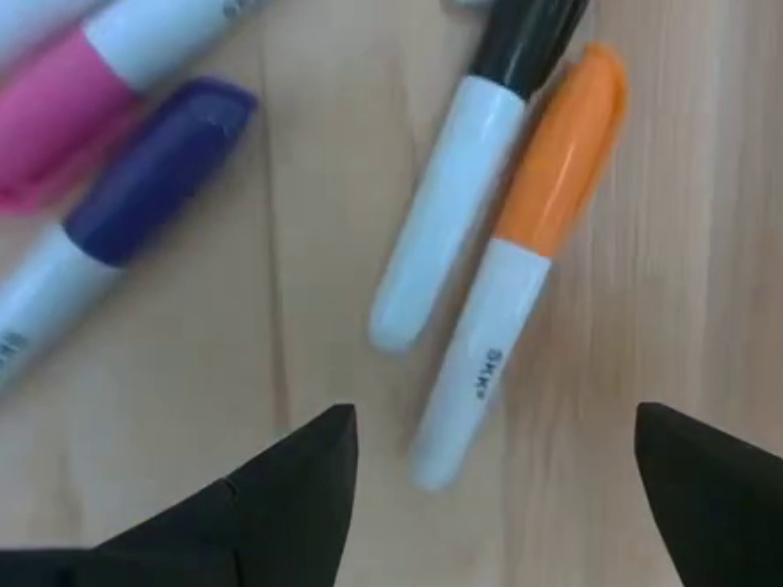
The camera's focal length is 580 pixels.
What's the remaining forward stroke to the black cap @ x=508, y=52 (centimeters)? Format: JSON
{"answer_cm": 1.2}
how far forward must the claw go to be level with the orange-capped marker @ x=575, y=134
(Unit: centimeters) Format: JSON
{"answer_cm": 1.2}
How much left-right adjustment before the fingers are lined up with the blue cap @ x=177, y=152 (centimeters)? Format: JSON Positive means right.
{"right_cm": -5.5}
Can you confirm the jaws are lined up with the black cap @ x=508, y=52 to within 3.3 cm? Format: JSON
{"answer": false}
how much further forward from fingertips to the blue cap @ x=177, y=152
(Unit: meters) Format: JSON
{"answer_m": 0.005}
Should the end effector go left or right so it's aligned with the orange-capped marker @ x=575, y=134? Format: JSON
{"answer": "right"}
